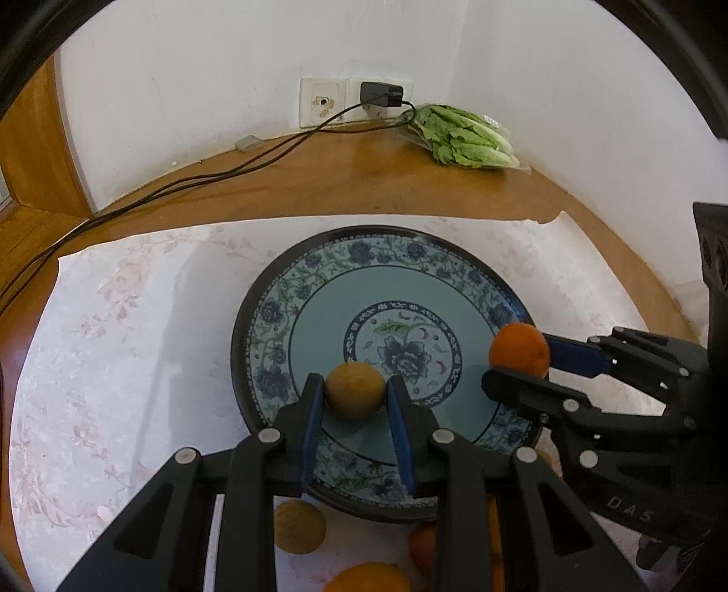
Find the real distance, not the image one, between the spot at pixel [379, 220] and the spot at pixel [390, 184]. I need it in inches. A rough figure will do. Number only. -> 4
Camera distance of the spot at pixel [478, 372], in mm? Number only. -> 144
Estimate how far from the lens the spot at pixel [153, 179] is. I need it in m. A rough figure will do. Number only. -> 0.27
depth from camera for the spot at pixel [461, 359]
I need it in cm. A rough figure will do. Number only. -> 15
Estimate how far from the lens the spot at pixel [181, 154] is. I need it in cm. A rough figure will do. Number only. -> 28
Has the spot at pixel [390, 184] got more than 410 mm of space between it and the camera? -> Nope
